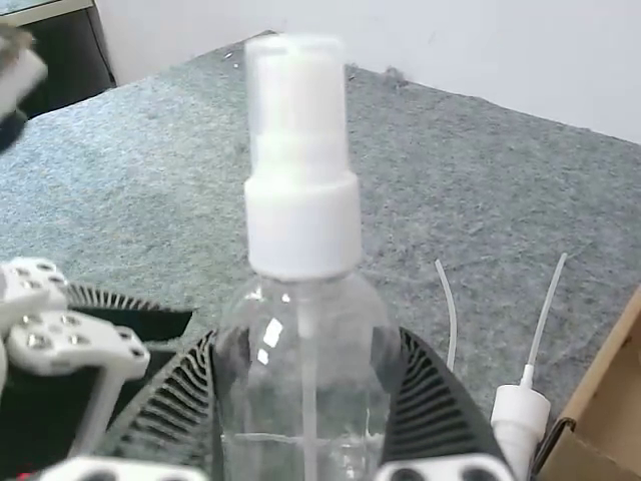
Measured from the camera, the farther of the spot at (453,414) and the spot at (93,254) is the spot at (93,254).
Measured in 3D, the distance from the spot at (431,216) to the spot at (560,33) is 0.282 metres.
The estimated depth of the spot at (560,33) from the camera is 0.520 metres.
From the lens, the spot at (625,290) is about 0.370 metres away.
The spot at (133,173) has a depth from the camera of 0.512 metres.
